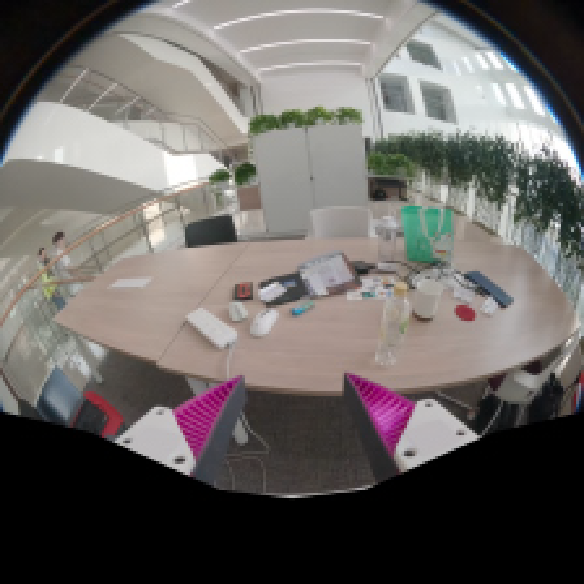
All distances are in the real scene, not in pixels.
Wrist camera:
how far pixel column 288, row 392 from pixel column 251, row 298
44.1 cm
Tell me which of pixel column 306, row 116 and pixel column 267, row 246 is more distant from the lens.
pixel column 306, row 116
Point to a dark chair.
column 209, row 230
